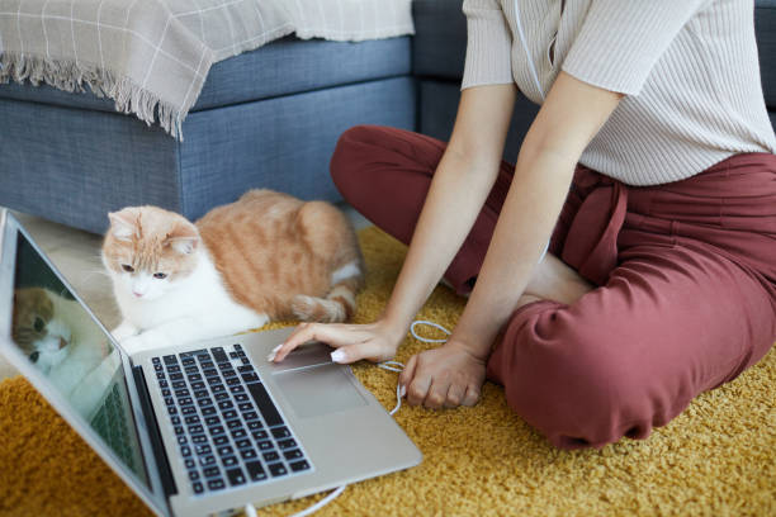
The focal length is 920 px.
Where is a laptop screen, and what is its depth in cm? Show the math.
Location: (72, 354)
Endpoints: (19, 232), (148, 485)
Span in pixels = sqrt((148 - 19)^2 + (485 - 232)^2) = 284 px
True span: about 33.0 cm
Depth = focal length * true span / span in pixels = 920 * 33.0 / 284 = 106.9 cm
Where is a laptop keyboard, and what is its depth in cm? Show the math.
Location: (226, 420)
Endpoints: (174, 355), (271, 479)
Span in pixels = sqrt((271 - 174)^2 + (479 - 355)^2) = 157 px
True span: about 20.0 cm
Depth = focal length * true span / span in pixels = 920 * 20.0 / 157 = 117.2 cm
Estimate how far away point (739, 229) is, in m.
1.338
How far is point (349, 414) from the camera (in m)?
1.207
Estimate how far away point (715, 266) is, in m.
1.289
